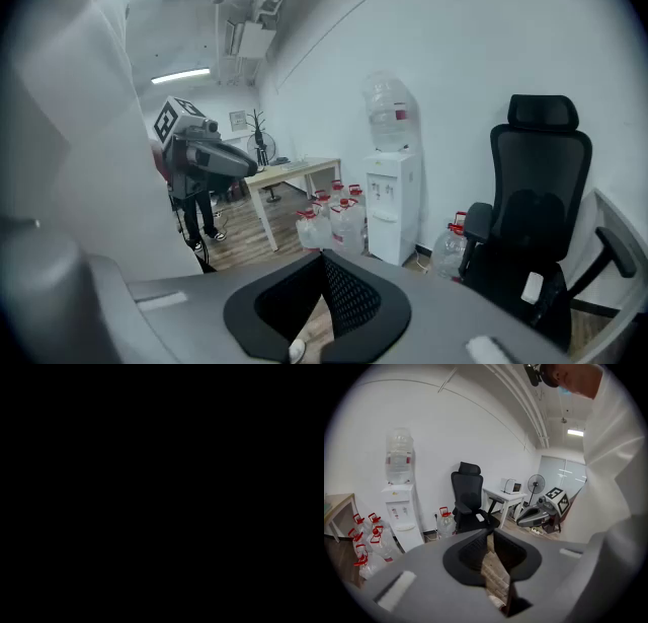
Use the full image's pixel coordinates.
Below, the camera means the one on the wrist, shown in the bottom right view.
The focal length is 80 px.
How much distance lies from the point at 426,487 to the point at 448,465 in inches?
16.00

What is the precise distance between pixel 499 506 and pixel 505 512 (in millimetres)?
938

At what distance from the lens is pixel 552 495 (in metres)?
0.208

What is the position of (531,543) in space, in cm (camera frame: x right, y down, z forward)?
(4.5, 5.0, 6.1)

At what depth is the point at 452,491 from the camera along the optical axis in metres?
1.075

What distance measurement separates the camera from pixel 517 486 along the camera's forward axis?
4.633 ft

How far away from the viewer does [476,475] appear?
3.874 feet

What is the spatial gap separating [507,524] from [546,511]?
1724 millimetres

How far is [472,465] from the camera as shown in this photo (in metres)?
1.099

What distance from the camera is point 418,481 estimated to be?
0.727 metres

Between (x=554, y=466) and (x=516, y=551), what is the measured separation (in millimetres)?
3698

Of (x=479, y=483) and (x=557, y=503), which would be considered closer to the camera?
(x=557, y=503)

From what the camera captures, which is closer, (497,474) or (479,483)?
(479,483)

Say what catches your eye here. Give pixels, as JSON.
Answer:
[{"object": "dispenser", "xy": [403, 515]}]

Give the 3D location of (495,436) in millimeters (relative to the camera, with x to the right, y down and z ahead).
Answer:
(176, -1073, 1275)

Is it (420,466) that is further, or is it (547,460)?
(547,460)

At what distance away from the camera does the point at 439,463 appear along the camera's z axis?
2.751ft

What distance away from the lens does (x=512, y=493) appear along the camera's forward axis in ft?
4.449
